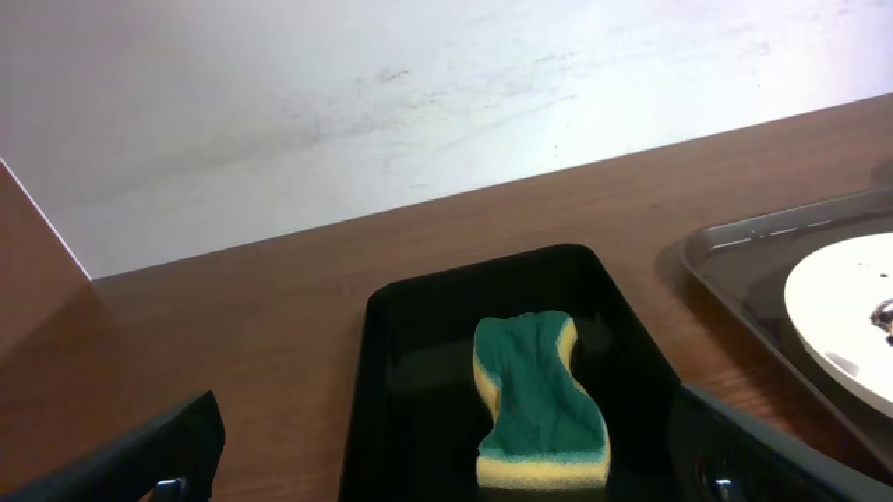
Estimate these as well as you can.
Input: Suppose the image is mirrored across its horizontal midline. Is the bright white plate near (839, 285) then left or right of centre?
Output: right
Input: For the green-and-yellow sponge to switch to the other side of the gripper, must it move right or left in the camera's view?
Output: left
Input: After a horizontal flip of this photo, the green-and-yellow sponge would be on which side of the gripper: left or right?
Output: left
